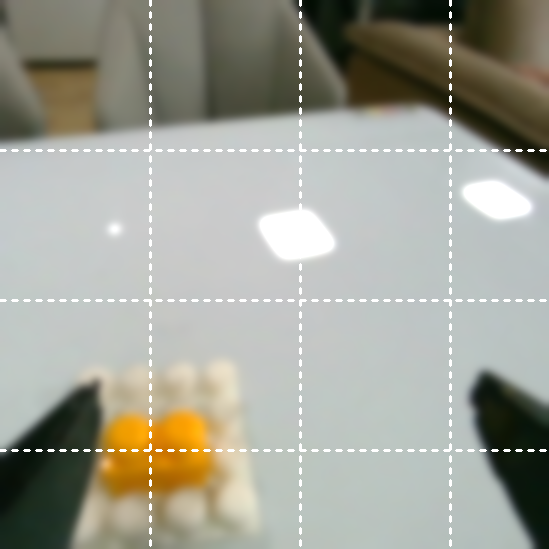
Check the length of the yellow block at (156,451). about 5.8 cm
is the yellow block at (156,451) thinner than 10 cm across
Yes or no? yes
